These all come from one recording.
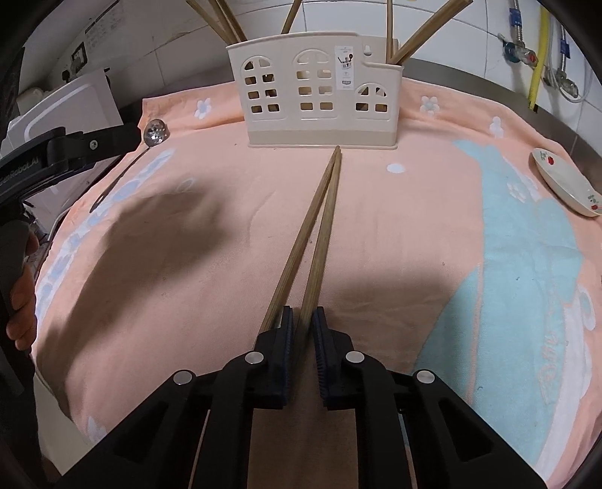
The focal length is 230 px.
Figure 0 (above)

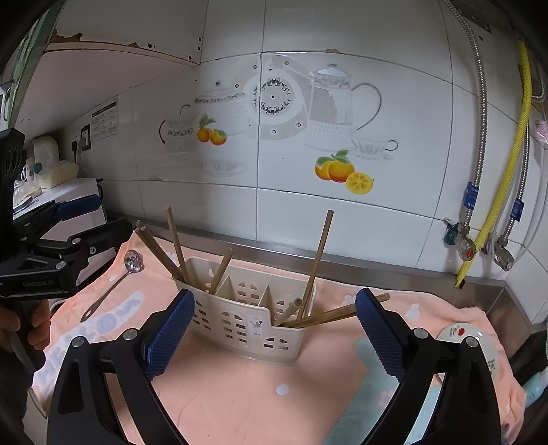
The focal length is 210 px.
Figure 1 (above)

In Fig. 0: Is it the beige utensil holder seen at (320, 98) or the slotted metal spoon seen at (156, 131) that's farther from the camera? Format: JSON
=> {"answer": "slotted metal spoon"}
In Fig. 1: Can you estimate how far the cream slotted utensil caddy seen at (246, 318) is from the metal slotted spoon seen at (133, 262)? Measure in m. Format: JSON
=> {"answer_m": 0.397}
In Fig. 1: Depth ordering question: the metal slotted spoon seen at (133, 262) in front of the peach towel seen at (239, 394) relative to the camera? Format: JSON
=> {"answer": false}
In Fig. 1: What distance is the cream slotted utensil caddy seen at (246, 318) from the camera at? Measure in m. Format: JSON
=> {"answer_m": 0.251}
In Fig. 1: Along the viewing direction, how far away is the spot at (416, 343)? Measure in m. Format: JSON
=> {"answer_m": 0.062}
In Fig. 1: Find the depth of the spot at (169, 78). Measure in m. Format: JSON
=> {"answer_m": 0.309}
